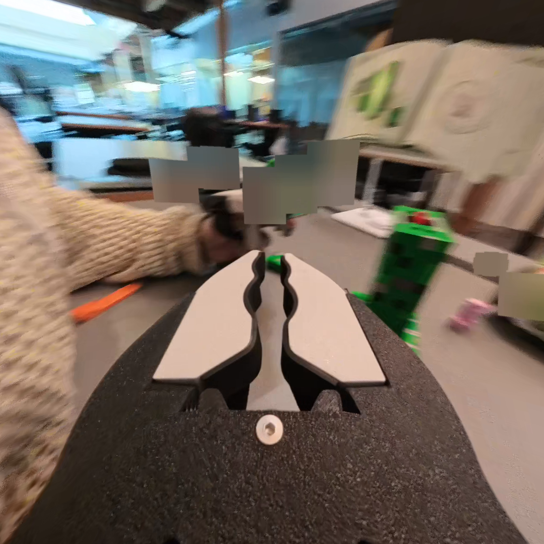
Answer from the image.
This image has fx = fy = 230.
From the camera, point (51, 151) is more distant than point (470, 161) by 176 cm.
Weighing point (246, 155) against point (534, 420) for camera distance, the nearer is point (534, 420).
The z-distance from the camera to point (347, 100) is 51 cm.
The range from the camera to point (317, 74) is 442 cm.
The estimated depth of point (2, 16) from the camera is 402 cm.
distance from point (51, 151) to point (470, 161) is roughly 314 cm
